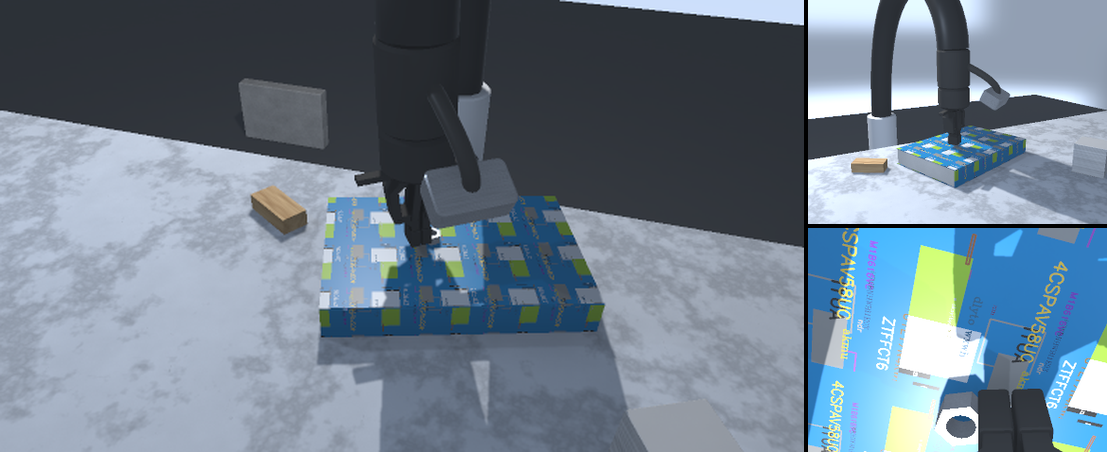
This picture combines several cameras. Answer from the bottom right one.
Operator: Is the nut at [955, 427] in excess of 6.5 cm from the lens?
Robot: yes
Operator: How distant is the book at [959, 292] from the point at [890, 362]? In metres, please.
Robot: 0.034 m
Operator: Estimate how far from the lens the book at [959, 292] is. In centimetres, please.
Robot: 10.9 cm
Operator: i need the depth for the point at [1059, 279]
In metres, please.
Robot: 0.104 m
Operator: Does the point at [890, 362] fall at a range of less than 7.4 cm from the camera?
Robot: no
